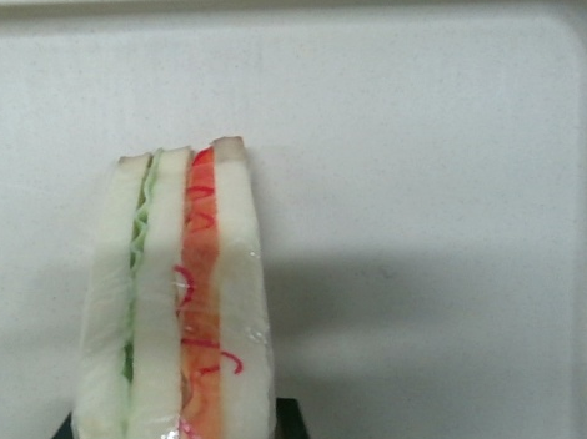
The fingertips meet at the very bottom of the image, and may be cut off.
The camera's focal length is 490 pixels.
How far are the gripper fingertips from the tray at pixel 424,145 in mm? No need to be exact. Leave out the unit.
136
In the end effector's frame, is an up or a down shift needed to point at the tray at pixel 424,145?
up
